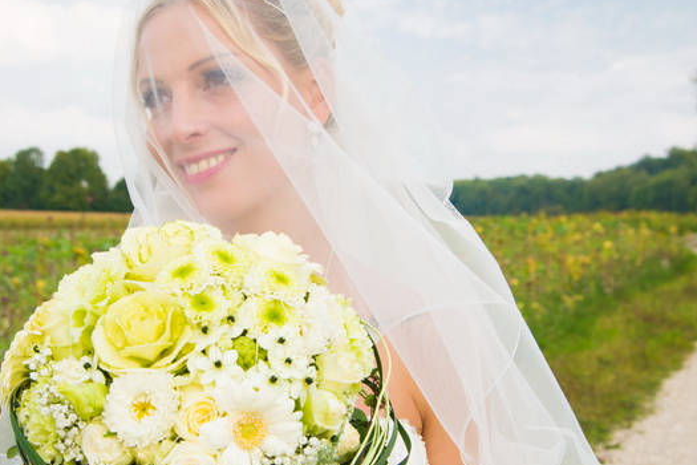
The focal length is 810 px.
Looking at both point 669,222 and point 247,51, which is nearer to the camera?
point 247,51

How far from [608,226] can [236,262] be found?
2179 cm

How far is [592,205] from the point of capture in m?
24.1

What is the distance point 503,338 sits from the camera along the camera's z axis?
6.45ft

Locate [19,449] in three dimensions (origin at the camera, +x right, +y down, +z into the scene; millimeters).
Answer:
(-561, 370, 1325)

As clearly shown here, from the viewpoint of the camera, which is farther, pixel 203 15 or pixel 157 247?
pixel 203 15

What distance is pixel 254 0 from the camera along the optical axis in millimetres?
2096

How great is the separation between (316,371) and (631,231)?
20173mm

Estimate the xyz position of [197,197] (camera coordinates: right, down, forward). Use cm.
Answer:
(-39, -9, 205)

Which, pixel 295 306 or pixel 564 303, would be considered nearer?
pixel 295 306

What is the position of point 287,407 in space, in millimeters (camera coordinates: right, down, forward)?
(-86, 246, 1135)

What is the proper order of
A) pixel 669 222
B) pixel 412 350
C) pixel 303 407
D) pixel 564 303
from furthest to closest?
pixel 669 222 → pixel 564 303 → pixel 412 350 → pixel 303 407

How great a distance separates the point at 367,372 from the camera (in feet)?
4.17

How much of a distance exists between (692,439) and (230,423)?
7.32 metres

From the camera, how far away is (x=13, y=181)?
8.86 metres

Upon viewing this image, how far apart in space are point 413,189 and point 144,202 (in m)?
0.85

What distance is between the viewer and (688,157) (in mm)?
53381

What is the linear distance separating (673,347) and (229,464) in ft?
38.1

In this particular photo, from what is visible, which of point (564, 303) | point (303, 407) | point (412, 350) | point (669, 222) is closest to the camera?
point (303, 407)

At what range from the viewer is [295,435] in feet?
3.76

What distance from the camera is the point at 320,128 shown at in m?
2.07

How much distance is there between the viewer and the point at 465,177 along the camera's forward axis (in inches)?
93.3

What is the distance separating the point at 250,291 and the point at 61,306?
310 mm
